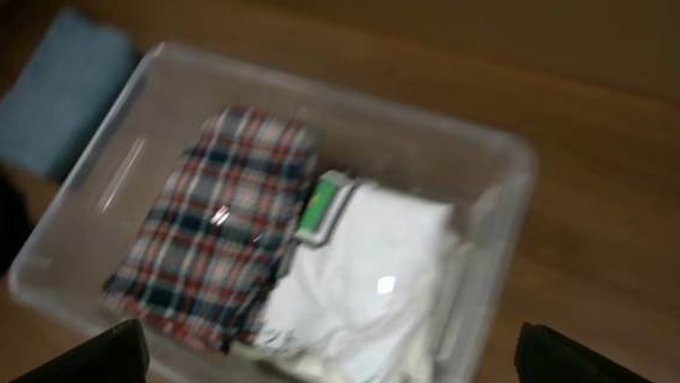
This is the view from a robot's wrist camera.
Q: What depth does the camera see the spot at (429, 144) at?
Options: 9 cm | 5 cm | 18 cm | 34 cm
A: 34 cm
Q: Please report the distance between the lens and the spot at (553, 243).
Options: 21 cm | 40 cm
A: 40 cm
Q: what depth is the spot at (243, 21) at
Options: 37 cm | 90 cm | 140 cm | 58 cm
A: 58 cm
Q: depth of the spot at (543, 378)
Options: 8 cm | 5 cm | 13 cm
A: 8 cm
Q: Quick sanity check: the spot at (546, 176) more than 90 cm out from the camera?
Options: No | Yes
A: No
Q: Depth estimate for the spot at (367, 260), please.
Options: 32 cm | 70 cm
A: 32 cm
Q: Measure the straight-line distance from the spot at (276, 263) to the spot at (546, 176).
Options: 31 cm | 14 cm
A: 31 cm
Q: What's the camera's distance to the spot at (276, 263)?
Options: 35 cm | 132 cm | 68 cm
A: 35 cm
